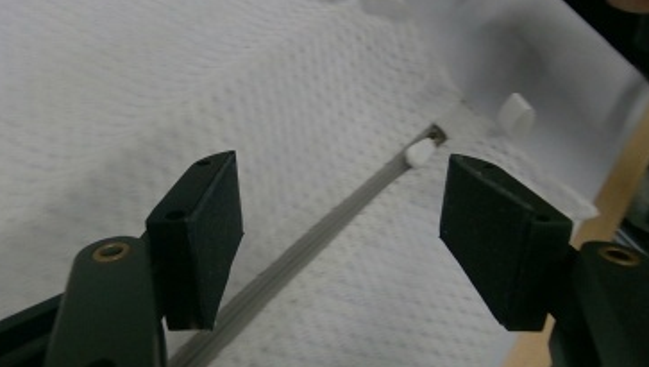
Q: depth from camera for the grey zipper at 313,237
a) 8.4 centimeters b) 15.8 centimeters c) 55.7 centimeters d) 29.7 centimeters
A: b
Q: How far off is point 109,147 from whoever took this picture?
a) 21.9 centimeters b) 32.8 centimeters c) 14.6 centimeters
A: c
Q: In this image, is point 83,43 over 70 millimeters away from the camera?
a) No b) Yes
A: b
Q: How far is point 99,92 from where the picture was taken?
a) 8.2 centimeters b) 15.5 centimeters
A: b
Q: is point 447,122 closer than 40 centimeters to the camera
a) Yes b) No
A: a
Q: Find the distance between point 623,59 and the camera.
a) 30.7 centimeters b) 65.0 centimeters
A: a
